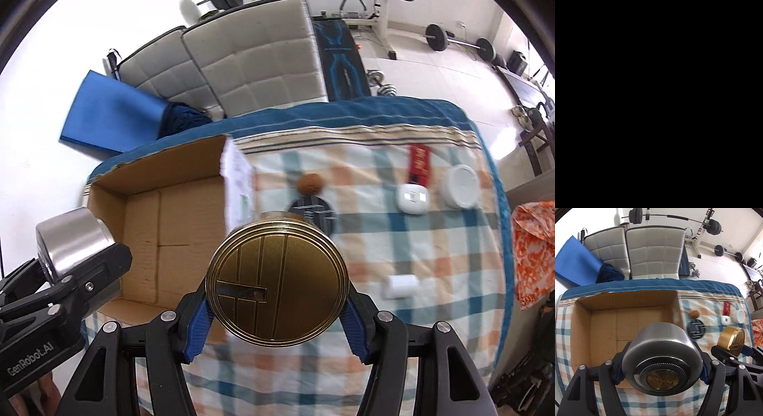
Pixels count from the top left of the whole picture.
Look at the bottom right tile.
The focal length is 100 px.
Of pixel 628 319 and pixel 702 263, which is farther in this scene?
pixel 702 263

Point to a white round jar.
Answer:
[739, 317]

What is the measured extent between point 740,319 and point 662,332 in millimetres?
458

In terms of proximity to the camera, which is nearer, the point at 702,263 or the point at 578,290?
the point at 578,290

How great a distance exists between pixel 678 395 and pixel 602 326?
382 millimetres

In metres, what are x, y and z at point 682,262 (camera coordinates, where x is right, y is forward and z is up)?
(0.331, 1.264, 0.727)

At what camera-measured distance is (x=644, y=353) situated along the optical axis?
6.7 cm

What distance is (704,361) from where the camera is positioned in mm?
75

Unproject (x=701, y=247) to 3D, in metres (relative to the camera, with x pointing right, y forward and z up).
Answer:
(0.937, 1.702, 1.458)

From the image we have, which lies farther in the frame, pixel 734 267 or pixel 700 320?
pixel 734 267

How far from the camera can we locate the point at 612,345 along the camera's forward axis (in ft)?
0.996

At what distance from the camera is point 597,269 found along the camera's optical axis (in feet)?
2.089

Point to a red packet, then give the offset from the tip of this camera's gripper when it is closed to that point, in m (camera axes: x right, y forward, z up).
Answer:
(726, 307), offset (0.309, 0.249, 0.064)

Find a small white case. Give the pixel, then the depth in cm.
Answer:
[725, 320], 35.2 cm

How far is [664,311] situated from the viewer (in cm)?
35.7

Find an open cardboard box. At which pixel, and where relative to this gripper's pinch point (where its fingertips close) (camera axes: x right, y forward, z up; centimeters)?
[580, 323], offset (-27.2, 12.7, 0.6)

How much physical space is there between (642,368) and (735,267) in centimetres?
267.8

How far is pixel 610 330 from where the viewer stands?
319 millimetres

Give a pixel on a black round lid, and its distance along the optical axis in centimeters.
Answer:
[695,329], 32.6 centimeters

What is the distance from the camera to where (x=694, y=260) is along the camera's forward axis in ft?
4.911

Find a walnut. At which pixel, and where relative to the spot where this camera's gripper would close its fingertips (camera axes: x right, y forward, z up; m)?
(694,314), offset (0.130, 0.221, 0.033)

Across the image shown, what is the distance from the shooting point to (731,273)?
5.032 ft

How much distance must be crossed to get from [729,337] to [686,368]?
0.104 metres
